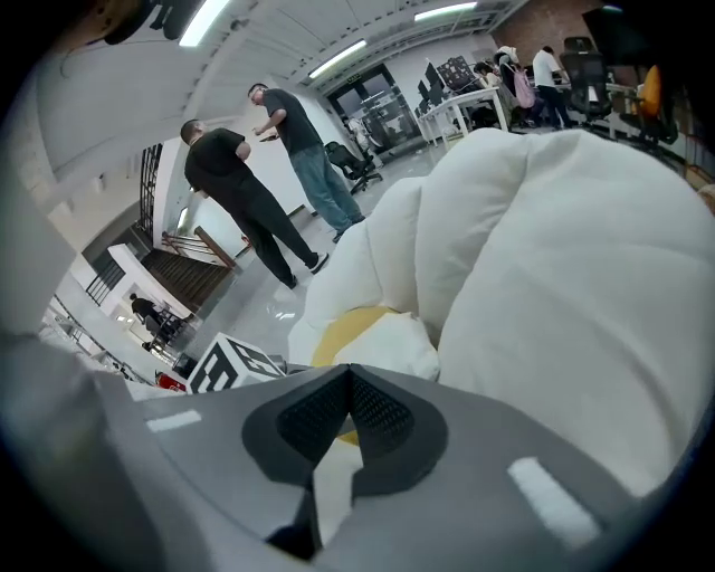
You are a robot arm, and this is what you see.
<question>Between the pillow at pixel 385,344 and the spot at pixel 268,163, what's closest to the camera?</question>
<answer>the pillow at pixel 385,344</answer>
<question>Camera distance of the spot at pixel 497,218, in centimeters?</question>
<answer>13.2 cm</answer>
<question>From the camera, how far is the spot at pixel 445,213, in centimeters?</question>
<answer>20.6 cm</answer>
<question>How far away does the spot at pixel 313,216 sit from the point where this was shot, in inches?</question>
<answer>138.7 in</answer>
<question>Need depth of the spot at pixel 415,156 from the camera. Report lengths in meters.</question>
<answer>2.911 m</answer>
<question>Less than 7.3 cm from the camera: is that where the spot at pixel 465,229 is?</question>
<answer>nope</answer>
